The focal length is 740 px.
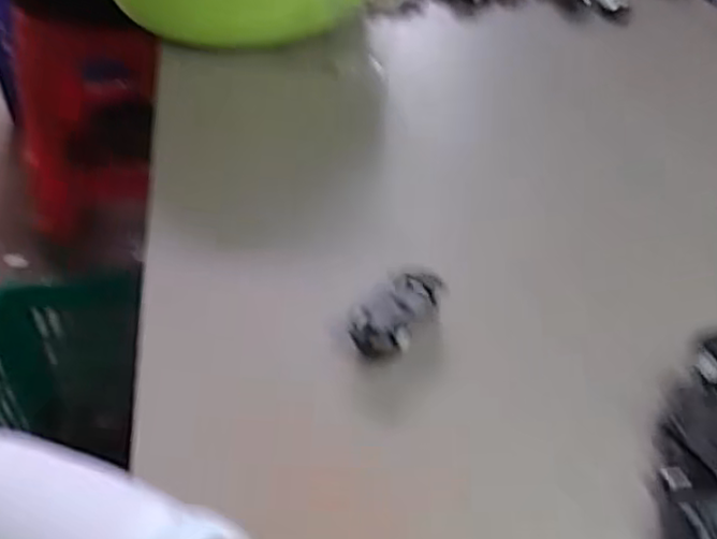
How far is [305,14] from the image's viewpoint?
2.104 feet

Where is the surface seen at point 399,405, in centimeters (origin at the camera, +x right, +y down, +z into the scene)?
(2.1, 6.7, 37.7)

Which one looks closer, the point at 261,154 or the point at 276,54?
the point at 276,54

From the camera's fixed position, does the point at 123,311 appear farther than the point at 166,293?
Yes

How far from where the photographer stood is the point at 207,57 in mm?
645

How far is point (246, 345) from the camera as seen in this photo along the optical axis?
0.494m

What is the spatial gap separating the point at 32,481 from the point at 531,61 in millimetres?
586

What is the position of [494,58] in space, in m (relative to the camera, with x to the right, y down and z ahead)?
(0.131, -0.205, 0.699)

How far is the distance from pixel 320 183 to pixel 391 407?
433mm

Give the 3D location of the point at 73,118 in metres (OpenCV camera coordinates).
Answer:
(-0.647, -0.344, 1.642)

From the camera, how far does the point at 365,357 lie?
38.8cm

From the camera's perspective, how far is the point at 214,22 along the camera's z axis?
652mm

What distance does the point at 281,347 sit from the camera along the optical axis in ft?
1.620

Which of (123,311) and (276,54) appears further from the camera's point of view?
(123,311)

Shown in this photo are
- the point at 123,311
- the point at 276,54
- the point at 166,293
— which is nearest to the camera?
the point at 166,293

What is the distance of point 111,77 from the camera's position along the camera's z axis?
5.212 feet

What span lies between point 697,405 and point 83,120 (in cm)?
153.9

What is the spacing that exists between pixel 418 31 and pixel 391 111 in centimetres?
8.1

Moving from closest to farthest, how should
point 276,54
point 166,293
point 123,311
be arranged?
point 166,293 < point 276,54 < point 123,311

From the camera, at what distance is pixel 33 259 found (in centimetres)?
147.7

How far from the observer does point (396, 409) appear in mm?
377

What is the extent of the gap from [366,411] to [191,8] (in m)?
0.415

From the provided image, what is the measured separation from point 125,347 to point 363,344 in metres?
0.638
